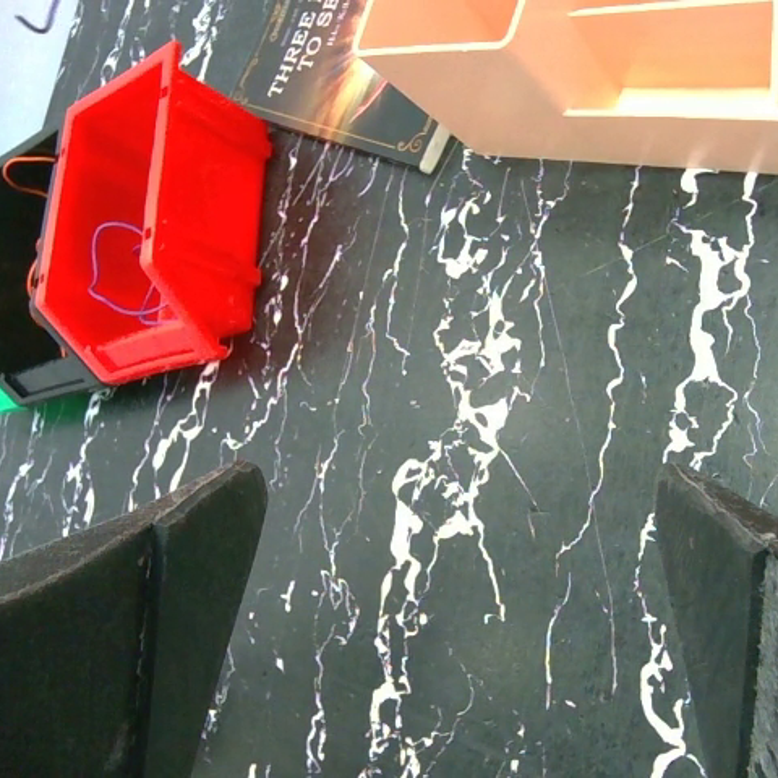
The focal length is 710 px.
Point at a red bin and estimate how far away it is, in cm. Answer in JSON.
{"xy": [177, 209], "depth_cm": 38.9}
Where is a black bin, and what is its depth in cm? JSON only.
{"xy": [5, 336], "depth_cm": 51.4}
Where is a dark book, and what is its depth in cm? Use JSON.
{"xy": [310, 88], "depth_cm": 43.9}
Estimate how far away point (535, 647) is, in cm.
28.6
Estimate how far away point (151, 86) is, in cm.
42.7
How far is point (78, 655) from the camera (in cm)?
8.2
